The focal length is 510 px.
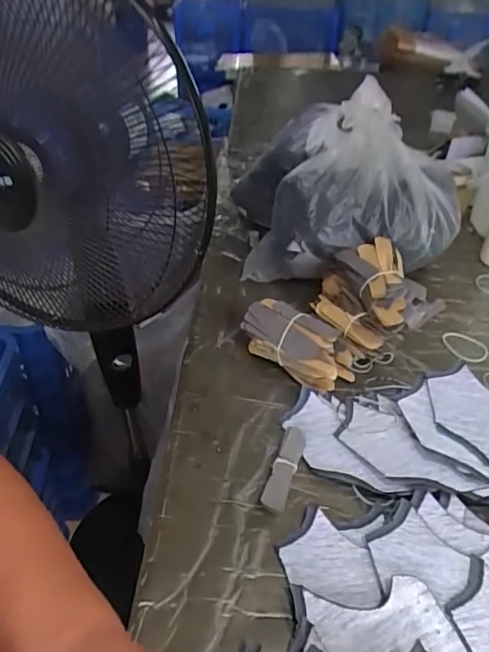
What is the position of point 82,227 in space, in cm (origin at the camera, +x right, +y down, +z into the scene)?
(-17.6, -10.8, 56.0)

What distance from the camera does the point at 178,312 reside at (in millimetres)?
810

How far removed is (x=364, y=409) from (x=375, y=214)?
258 mm

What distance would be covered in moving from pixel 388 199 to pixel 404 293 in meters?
0.153

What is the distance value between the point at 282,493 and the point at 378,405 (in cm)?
14.7

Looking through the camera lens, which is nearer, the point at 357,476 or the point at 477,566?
the point at 477,566

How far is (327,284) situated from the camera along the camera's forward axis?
0.666 meters

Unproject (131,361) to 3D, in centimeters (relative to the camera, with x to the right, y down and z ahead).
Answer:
(-17.5, 5.5, 79.7)

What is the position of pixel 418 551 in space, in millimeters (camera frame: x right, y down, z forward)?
(135, 176, 401)

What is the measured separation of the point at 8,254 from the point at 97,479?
860 millimetres

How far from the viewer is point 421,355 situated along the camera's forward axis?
0.616 metres

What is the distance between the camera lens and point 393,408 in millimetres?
514

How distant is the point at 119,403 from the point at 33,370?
0.822 ft

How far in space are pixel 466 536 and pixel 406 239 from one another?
372mm

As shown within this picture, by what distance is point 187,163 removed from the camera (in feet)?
1.793

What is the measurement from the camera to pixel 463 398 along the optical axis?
20.06 inches

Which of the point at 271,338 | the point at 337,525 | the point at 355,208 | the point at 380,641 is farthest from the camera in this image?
the point at 355,208

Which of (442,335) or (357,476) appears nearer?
(357,476)

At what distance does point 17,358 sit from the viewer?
0.955m

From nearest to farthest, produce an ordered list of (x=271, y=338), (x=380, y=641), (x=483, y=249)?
(x=380, y=641) → (x=271, y=338) → (x=483, y=249)

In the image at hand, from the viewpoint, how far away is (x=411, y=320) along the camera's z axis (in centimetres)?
56.9

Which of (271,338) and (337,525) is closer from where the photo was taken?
(337,525)

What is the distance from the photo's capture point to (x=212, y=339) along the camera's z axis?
62.0cm
